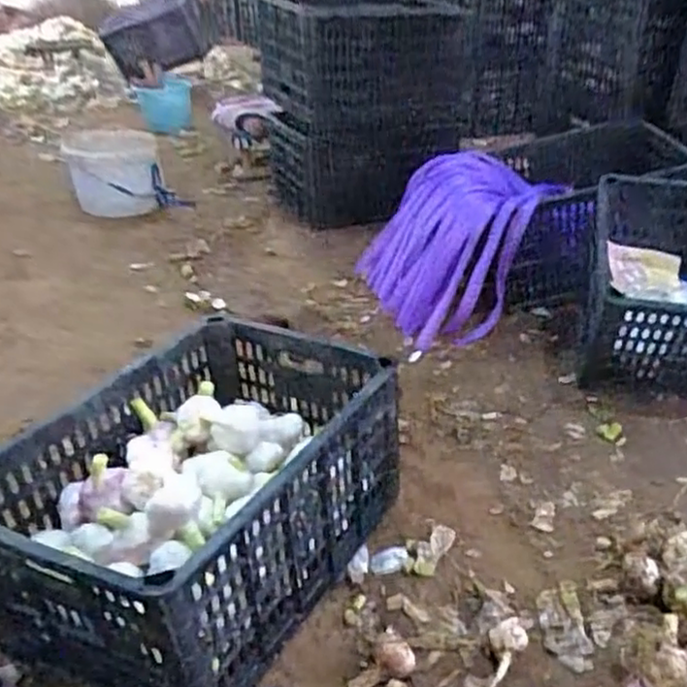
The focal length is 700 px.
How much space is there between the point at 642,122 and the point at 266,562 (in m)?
1.380

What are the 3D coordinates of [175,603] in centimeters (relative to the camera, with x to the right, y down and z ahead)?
(-14.1, 22.0, 59.3)

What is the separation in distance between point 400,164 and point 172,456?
142.3cm

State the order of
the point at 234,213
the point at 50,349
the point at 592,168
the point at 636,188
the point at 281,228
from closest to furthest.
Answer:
1. the point at 636,188
2. the point at 50,349
3. the point at 592,168
4. the point at 281,228
5. the point at 234,213

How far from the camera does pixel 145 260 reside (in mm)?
1860

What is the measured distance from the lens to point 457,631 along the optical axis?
0.783m

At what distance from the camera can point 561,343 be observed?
1.331 metres

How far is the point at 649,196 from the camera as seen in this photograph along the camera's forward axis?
1248mm

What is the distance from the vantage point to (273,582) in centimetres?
75.7

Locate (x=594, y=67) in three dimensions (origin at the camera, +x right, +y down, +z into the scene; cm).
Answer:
(57.8, -62.5, 163.2)

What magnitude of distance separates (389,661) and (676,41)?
147.4 cm

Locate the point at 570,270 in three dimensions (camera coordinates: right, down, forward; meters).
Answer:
(0.441, -0.140, 1.343)

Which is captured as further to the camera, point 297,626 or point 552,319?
point 552,319

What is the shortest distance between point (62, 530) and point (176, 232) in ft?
4.290

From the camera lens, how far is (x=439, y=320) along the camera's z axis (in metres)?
1.384

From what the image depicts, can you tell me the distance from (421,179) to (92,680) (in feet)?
3.755

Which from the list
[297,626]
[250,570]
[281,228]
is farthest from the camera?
[281,228]

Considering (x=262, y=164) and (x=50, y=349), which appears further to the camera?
(x=262, y=164)

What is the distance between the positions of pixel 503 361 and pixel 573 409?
187mm

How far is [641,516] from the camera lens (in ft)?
3.014

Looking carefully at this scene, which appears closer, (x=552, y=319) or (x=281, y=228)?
(x=552, y=319)

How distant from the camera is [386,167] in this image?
2.030 meters

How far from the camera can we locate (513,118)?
2.364 meters
